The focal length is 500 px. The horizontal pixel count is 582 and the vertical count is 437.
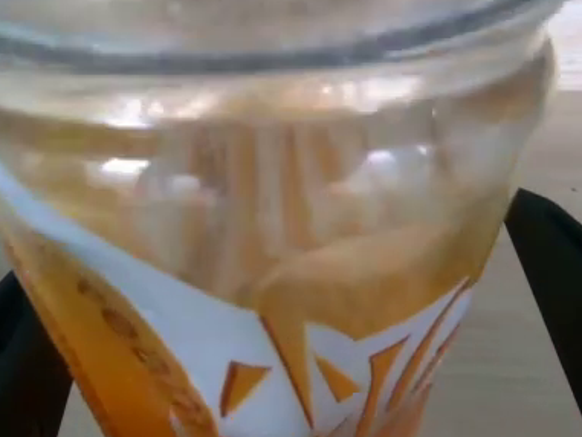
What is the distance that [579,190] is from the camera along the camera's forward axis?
29.0 centimetres

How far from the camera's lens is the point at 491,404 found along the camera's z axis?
181 mm

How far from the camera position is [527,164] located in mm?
315

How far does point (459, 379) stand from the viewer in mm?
189

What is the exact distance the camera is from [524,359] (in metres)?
0.197
